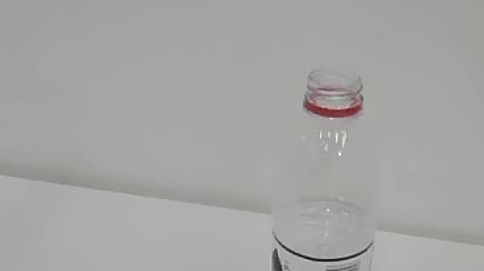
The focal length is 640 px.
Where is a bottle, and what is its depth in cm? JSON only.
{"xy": [325, 173], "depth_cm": 34.6}
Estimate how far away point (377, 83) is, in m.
0.544
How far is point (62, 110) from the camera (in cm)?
61.5
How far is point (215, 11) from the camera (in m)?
0.535
